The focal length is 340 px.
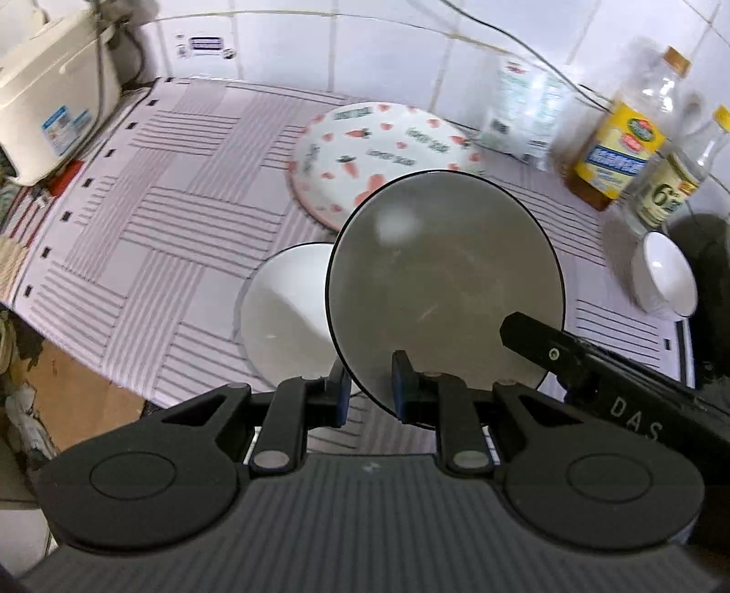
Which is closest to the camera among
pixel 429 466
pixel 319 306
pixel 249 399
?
pixel 429 466

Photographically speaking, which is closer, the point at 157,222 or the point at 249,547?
the point at 249,547

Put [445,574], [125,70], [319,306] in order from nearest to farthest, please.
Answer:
[445,574], [319,306], [125,70]

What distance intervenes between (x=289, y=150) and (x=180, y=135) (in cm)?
15.9

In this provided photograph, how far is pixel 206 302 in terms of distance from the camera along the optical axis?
282mm

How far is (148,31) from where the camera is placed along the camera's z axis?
332mm

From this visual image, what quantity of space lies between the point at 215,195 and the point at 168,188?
64 mm

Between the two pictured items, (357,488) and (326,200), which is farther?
(326,200)

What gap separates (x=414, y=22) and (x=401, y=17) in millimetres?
17

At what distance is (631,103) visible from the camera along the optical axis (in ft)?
0.86

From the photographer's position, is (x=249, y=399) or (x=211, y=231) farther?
(x=211, y=231)

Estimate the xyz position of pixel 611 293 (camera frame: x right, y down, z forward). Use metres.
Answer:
(0.300, 0.008, 0.344)

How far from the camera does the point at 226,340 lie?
271 mm

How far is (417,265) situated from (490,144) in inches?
12.07

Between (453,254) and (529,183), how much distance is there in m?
0.30

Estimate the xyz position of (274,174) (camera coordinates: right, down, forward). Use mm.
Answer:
(-102, -125, 357)

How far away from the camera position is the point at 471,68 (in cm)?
33.8

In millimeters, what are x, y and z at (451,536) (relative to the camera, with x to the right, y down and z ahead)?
(13, 39, 42)

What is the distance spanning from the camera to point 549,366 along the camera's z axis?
14.3cm

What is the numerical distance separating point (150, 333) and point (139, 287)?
0.05 m

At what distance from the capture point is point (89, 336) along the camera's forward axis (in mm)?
247

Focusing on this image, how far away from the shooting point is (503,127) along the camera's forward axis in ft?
1.19

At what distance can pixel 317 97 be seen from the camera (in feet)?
1.40
